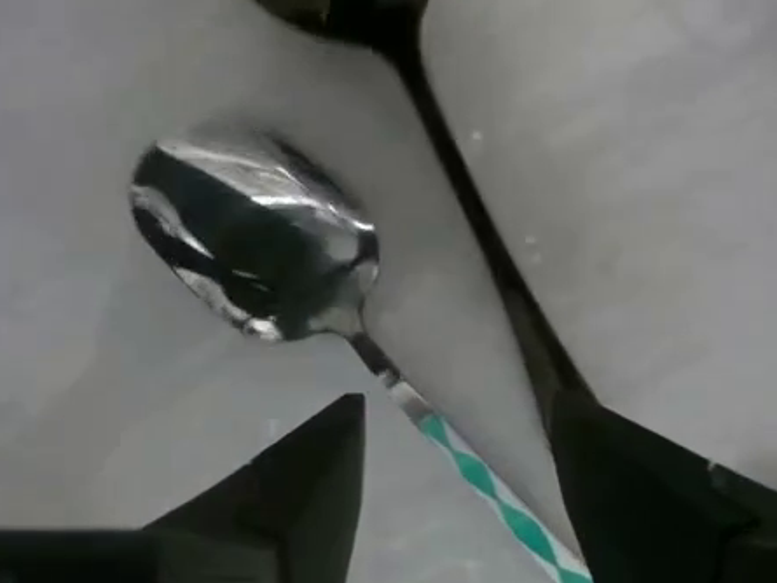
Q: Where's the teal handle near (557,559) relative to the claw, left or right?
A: right
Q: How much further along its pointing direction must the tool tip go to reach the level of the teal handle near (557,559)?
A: 26 mm
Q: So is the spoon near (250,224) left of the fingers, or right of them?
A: left
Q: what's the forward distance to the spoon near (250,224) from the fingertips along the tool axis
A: 11 mm
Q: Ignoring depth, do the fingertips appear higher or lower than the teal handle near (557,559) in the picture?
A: higher
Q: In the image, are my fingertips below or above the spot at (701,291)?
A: below
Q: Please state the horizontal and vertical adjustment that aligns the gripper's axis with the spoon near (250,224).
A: 40 mm to the left, 35 mm up
